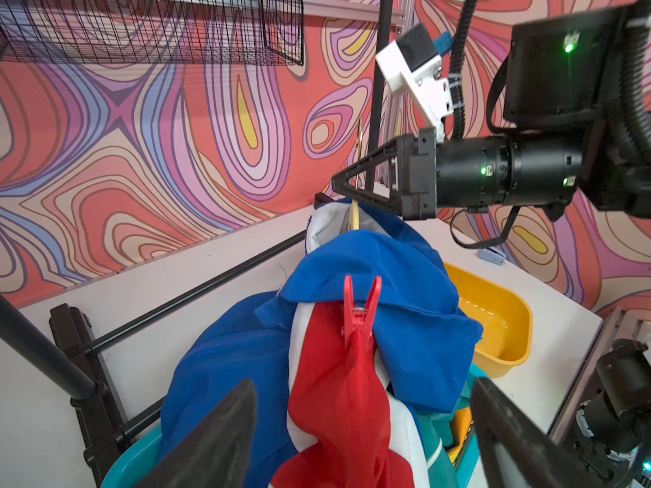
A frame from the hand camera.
The scene depth at the red clothespin located at column 360, row 312 is 20.0 centimetres.
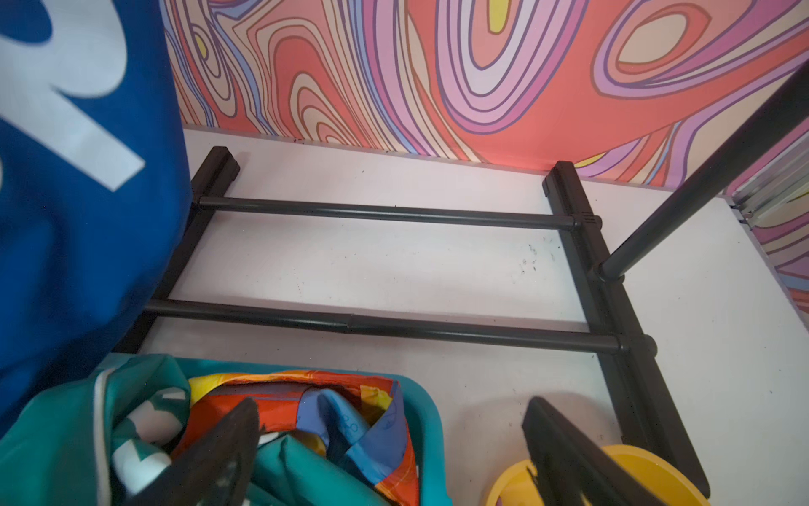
The scene depth at the rainbow jacket located at column 358, row 421 is 18.7 centimetres.
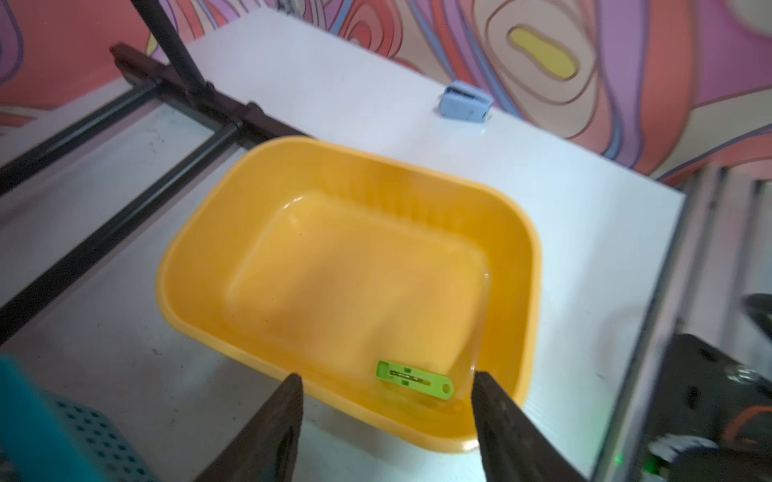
The scene depth at the green clothespin located at column 414, row 379 is 18.1 centimetres.
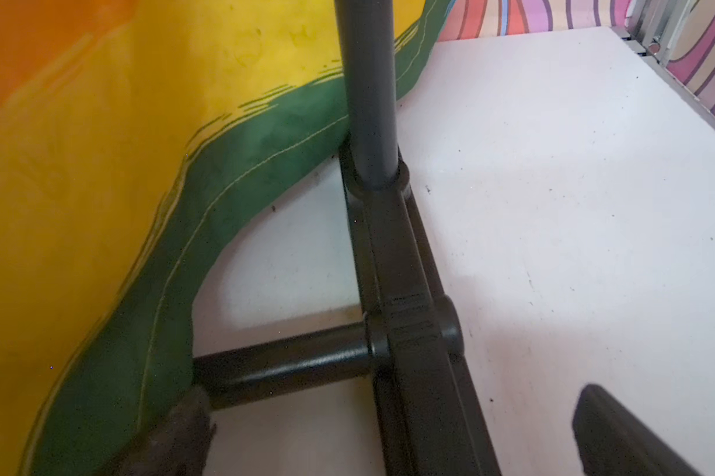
The scene depth at the foot bar located at column 394, row 443 is 13.2 centimetres.
